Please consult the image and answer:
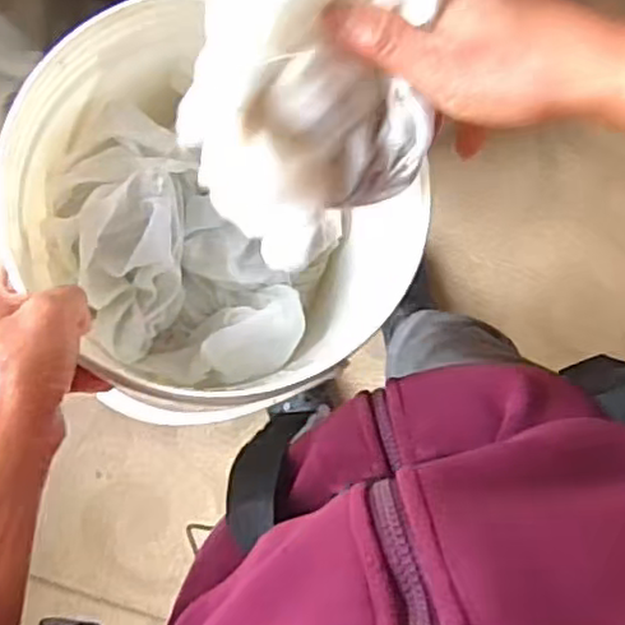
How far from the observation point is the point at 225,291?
0.552 meters

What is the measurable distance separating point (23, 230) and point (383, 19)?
275 millimetres

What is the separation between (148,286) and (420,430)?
0.219m

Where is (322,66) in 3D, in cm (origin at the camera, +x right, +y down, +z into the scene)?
(0.4, -9.9, 29.0)

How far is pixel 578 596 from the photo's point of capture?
0.658 feet

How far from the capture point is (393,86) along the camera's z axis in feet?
1.020

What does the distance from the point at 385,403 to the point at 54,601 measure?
1.024 m

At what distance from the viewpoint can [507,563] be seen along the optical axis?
0.717 feet

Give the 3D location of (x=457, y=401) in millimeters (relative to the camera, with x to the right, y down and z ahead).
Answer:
(81, 47, 427)

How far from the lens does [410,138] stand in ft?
1.072

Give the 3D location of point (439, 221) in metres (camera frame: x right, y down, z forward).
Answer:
(0.225, -0.164, 1.306)

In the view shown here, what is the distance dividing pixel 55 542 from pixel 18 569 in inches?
38.05

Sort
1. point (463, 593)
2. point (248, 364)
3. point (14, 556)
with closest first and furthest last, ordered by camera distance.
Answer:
point (463, 593)
point (14, 556)
point (248, 364)

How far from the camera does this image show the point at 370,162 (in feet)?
1.115

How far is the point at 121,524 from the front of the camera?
1.301 metres

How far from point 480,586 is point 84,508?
1168 mm

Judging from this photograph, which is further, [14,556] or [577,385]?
[577,385]

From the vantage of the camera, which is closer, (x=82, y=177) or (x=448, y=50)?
(x=448, y=50)

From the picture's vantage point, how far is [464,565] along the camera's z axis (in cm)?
21.9

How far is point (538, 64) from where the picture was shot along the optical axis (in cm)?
27.1

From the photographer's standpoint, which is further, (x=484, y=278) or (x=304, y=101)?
(x=484, y=278)

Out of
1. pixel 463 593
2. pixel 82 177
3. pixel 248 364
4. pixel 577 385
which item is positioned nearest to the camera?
pixel 463 593

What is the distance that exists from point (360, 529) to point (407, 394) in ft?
0.627
